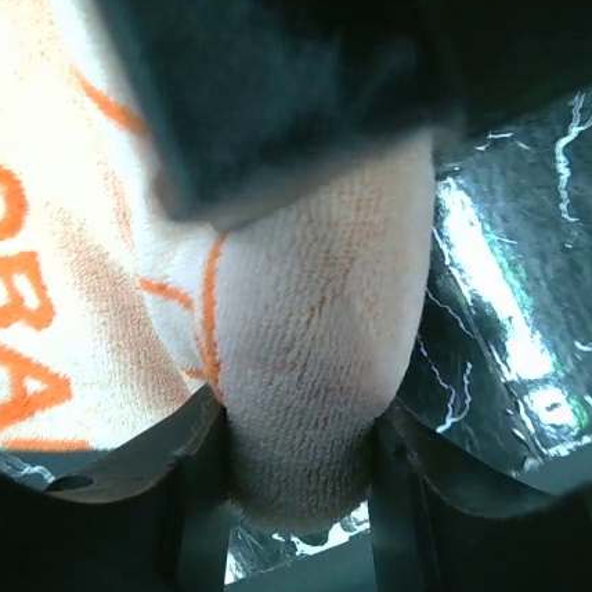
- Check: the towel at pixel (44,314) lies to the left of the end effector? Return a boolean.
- True
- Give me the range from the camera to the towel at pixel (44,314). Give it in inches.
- 6 in
